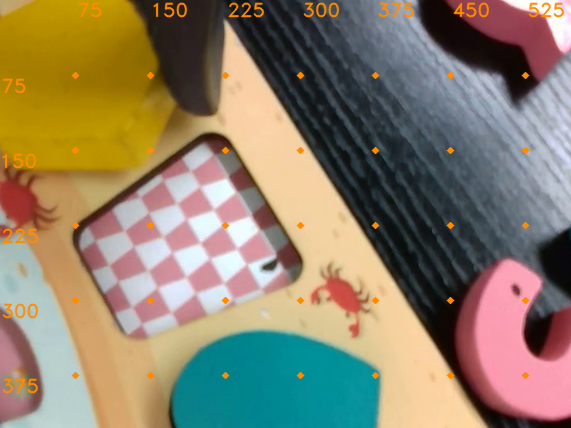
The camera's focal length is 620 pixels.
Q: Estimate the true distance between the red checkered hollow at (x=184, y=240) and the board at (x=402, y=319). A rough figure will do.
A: roughly 4 centimeters
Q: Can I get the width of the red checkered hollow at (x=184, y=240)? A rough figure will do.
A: roughly 3 centimeters
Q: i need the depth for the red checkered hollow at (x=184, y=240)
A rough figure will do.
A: roughly 12 centimeters
